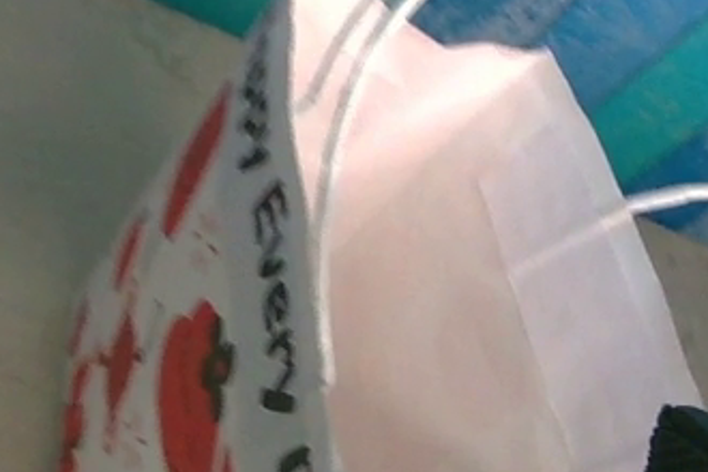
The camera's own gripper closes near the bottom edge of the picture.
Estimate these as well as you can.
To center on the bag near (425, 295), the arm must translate right.
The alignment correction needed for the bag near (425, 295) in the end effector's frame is 7 centimetres right and 14 centimetres down.
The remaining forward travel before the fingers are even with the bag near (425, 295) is 23 centimetres.
